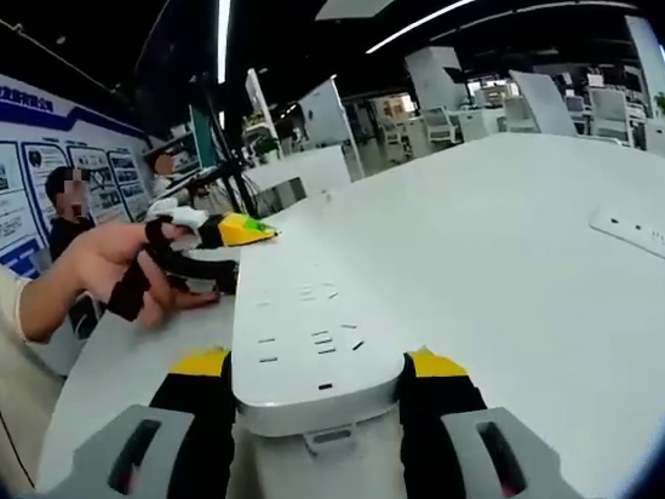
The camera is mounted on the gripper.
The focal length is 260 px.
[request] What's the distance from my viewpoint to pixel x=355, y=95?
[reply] I'd say 5111 millimetres.
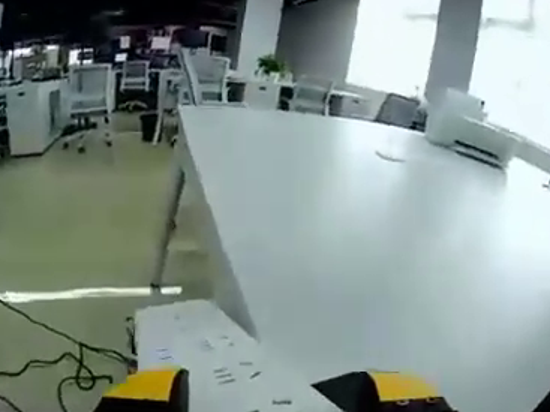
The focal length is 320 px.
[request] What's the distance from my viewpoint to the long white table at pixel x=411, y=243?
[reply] I'd say 343 millimetres.
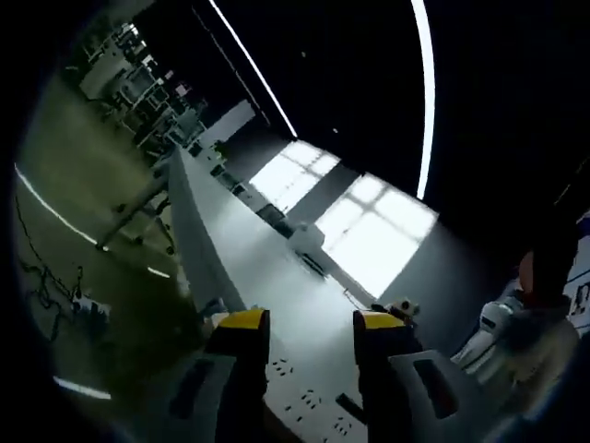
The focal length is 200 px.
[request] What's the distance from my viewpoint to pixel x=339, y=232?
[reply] I'd say 3345 millimetres.
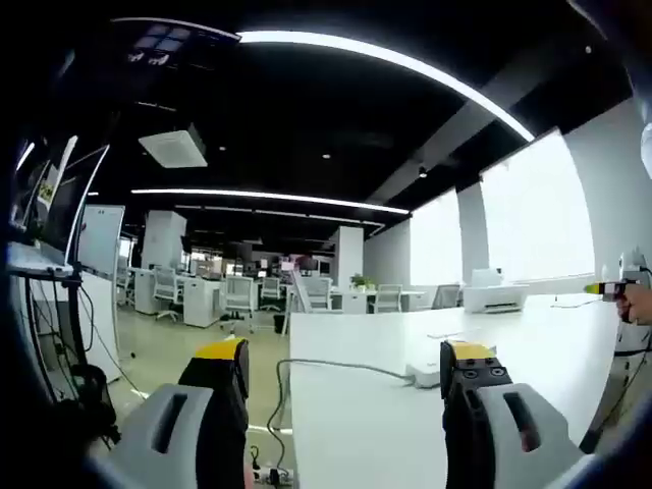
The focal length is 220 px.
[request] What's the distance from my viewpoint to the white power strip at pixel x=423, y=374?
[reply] I'd say 284 millimetres.
